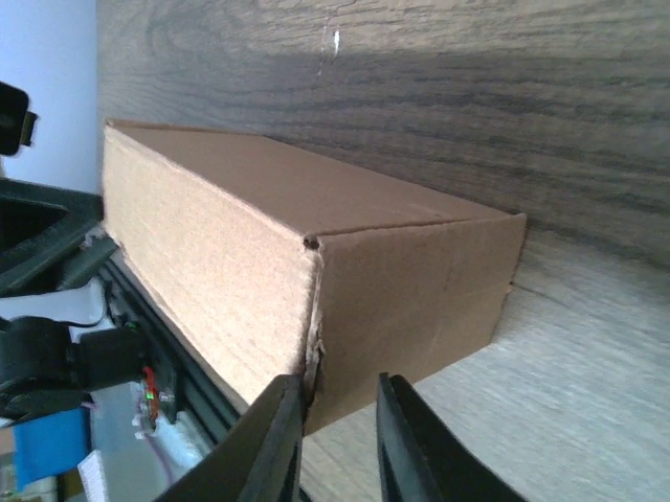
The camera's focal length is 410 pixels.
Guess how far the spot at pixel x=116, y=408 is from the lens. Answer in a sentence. From the look of it, the spot at pixel x=116, y=408 is 623 mm from the camera.
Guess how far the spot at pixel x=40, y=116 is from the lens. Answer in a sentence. From the look of it, the spot at pixel x=40, y=116 is 580 mm from the camera.
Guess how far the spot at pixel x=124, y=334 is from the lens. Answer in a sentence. From the look of it, the spot at pixel x=124, y=334 is 437 mm from the camera.
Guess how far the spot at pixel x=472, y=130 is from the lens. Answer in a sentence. From the look of it, the spot at pixel x=472, y=130 is 153 mm from the camera.
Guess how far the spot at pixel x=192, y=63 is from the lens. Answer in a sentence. From the look of it, the spot at pixel x=192, y=63 is 331 mm from the camera.
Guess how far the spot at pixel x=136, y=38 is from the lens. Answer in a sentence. From the look of it, the spot at pixel x=136, y=38 is 429 mm from the camera.
